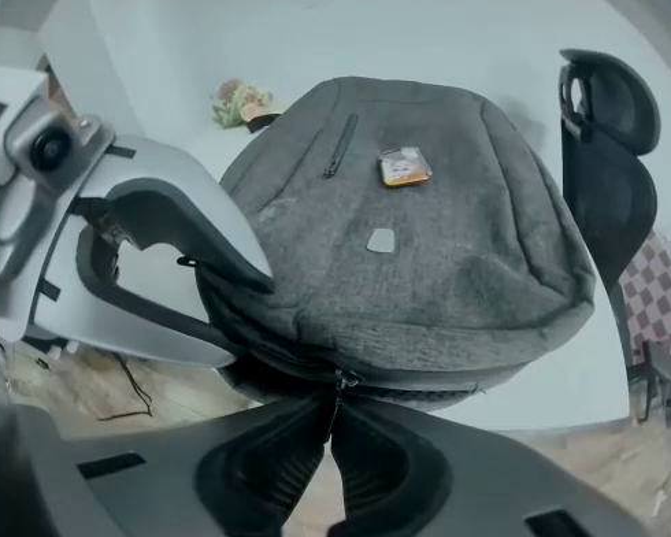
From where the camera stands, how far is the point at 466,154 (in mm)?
189

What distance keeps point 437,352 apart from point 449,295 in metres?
0.047

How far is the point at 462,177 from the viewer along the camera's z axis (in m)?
0.173

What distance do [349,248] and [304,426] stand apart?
11.7 centimetres

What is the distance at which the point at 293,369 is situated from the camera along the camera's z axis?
0.330 ft

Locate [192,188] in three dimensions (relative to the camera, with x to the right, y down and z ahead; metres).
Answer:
(-0.072, -0.042, 0.091)

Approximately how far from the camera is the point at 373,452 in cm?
6.1

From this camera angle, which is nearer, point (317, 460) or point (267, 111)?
point (317, 460)

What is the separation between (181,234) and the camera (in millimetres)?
99

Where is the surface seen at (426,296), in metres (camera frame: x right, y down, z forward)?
(0.059, 0.017, 0.127)

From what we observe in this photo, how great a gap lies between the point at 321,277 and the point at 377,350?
0.064m

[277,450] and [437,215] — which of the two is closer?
[277,450]

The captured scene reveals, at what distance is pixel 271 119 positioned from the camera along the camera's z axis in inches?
15.40

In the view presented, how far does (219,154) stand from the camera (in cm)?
34.1

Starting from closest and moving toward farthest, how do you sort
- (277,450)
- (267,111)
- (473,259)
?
(277,450) < (473,259) < (267,111)

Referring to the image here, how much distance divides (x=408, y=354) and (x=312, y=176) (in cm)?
18.5

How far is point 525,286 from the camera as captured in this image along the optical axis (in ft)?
0.386

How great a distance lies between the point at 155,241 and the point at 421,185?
208mm

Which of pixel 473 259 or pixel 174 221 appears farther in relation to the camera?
pixel 473 259

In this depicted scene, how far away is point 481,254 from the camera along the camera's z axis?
0.139 meters

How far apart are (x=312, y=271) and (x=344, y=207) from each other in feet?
0.221

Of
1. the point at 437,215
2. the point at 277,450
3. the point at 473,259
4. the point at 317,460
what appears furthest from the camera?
the point at 437,215

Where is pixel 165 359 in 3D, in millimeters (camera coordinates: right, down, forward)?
(-77, 39, 72)
